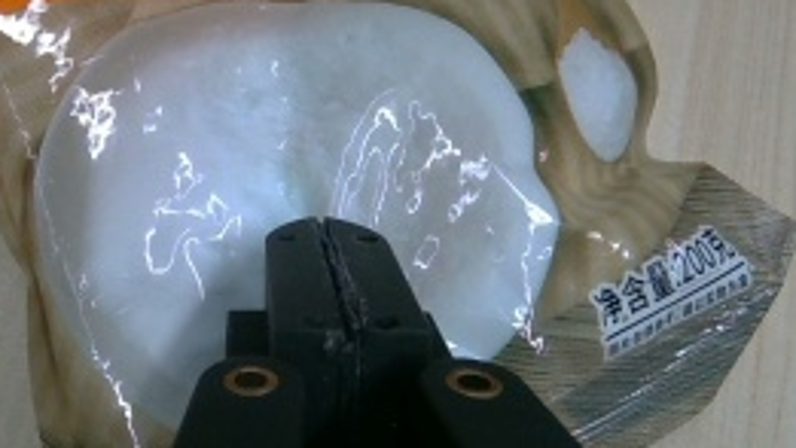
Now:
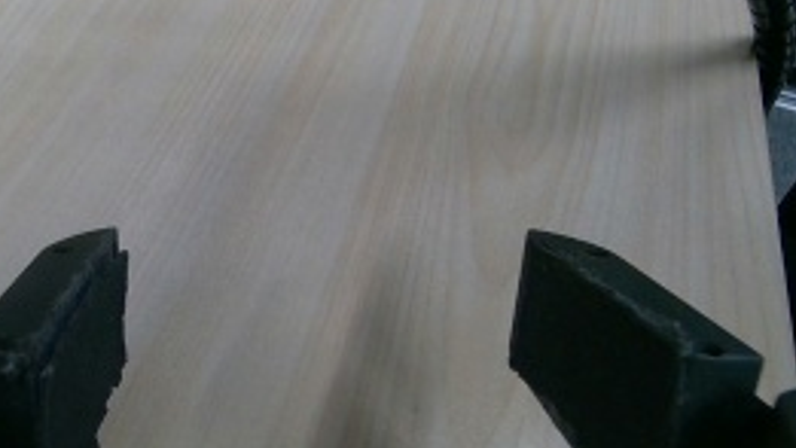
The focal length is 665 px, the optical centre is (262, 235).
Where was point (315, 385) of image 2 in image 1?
out of view
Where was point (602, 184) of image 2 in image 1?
out of view
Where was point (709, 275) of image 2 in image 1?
out of view
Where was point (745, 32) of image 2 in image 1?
out of view
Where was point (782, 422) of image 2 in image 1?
on the gripper
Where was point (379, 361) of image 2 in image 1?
out of view
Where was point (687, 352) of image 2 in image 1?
on the gripper
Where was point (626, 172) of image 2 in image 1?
out of view
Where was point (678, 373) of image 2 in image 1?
on the gripper
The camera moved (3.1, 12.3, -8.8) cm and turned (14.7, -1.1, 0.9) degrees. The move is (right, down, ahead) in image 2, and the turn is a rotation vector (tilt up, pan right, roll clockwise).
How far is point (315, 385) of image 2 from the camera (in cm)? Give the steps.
Match in image 1: out of view, so can't triangulate
Depth ~ 13.9 cm
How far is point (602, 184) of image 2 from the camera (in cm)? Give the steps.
Match in image 1: out of view, so can't triangulate
Depth ~ 17.7 cm
